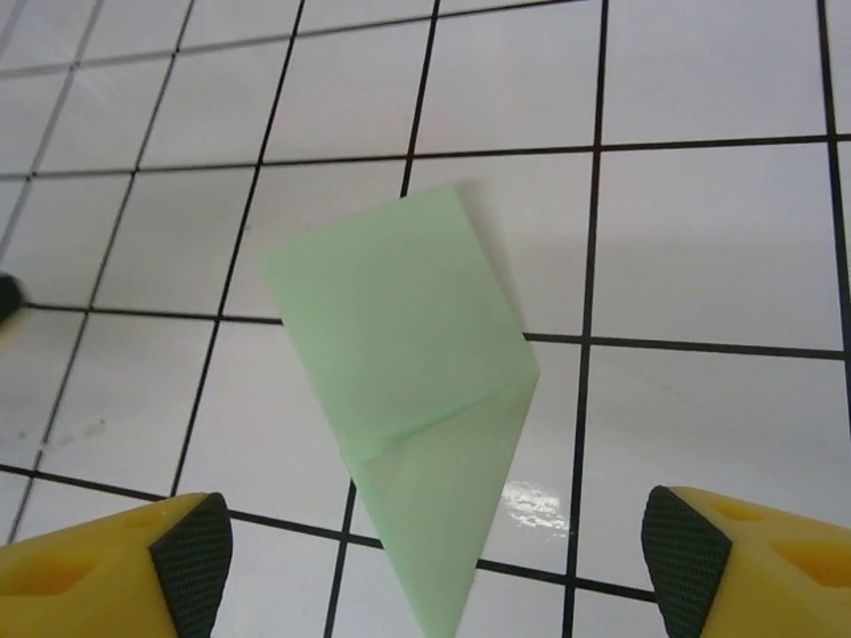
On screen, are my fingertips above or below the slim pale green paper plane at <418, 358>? below
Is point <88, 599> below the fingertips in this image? yes
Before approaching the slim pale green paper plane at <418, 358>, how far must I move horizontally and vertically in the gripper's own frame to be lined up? 0.6 cm to the left, 5.6 cm down
